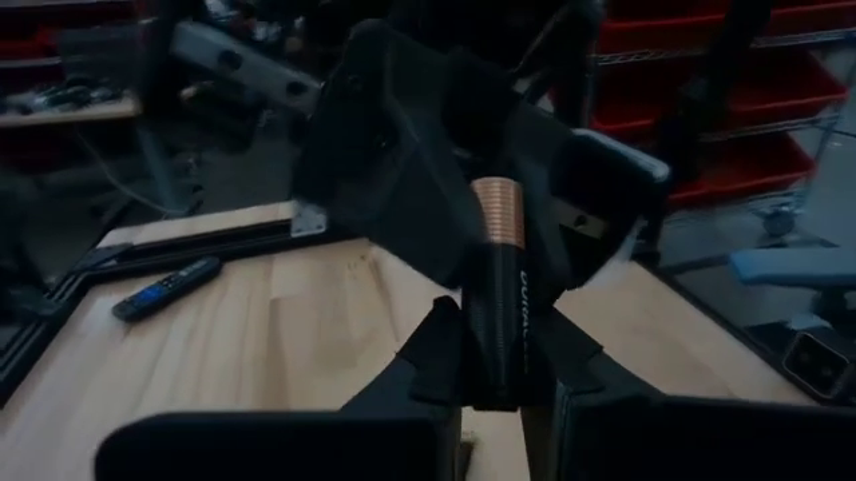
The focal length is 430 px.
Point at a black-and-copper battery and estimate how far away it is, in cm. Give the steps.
Pixel: (495, 293)
Endpoints: (492, 176), (497, 409)
Apparent span = √((497 − 492)² + (409 − 176)²) = 233 px
Actual span ≈ 5.0 cm
Distance = focal length × actual span / apparent span = 430 × 5.0 / 233 = 9.2 cm
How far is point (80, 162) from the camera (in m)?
2.738
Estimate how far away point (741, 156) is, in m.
1.951
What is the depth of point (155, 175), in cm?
253.6
